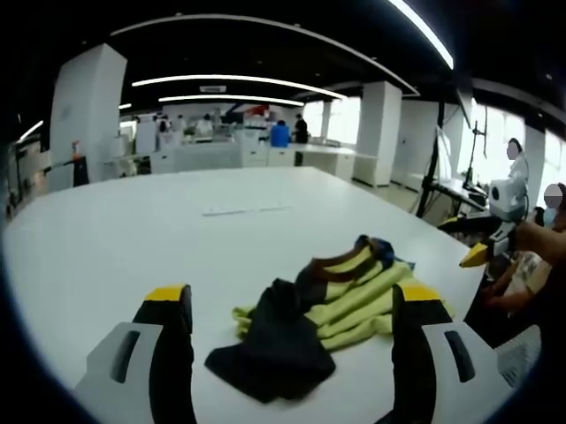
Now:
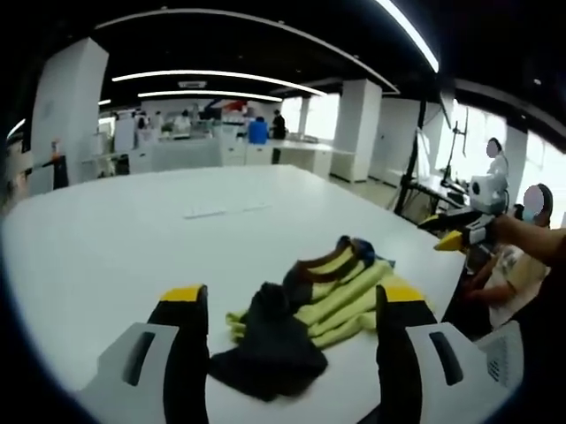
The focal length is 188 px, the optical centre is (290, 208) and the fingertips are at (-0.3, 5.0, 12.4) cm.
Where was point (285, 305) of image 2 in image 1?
[296, 303]
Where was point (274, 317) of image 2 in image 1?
[283, 315]
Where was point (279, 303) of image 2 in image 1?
[290, 301]
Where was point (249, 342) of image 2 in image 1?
[254, 338]
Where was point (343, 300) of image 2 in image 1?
[358, 302]
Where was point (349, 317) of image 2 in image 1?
[363, 319]
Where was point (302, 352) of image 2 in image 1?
[309, 354]
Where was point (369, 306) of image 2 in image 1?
[385, 309]
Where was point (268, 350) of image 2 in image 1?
[272, 348]
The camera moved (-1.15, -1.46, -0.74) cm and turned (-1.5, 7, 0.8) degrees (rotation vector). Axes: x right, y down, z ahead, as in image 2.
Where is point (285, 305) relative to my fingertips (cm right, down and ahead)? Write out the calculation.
Same point in image 1: (296, 303)
Lens distortion: too large to triangulate
Depth by eye ≈ 24.3 cm
Right of the camera ≈ -0.8 cm
Down from the camera ≈ 13.8 cm
Offset = (right, down, depth) - fingertips = (-0.8, 13.8, 24.3) - (-0.3, 5.0, 12.4) = (-0.5, 8.8, 11.9) cm
If I closed now, would that point be between the fingertips? no
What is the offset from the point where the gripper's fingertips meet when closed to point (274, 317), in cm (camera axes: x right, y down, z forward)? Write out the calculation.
Same point in image 1: (283, 315)
Lens distortion: too large to triangulate
Depth by eye ≈ 21.9 cm
Right of the camera ≈ -2.2 cm
Down from the camera ≈ 14.5 cm
Offset = (right, down, depth) - fingertips = (-2.2, 14.5, 21.9) - (-0.3, 5.0, 12.4) = (-1.9, 9.5, 9.5) cm
If I closed now, would that point be between the fingertips? no
